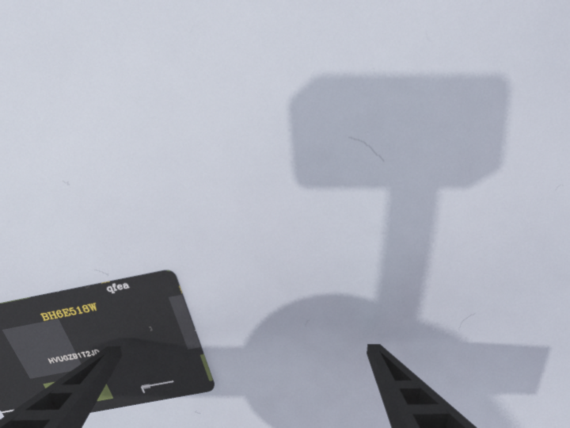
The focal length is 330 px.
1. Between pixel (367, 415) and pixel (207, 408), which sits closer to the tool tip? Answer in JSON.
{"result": "pixel (207, 408)"}
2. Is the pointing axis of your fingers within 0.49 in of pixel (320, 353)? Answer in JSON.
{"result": false}
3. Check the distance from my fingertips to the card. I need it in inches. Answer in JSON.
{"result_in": 2.2}
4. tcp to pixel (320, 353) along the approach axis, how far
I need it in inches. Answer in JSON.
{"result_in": 0.2}
